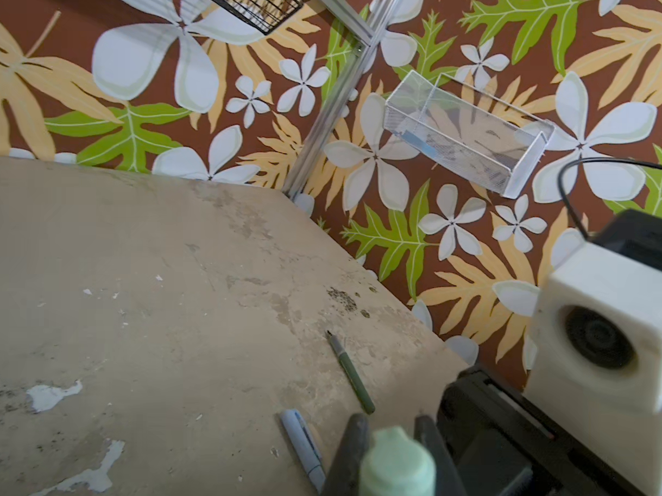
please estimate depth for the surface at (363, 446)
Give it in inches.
3.2 in
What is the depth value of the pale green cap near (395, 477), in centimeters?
6.2 cm
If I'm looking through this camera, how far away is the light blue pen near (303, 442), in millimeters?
347 mm
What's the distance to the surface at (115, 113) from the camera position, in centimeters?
58.1 cm
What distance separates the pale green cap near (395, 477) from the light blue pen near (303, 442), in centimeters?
31.3 cm
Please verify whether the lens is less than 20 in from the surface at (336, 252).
no
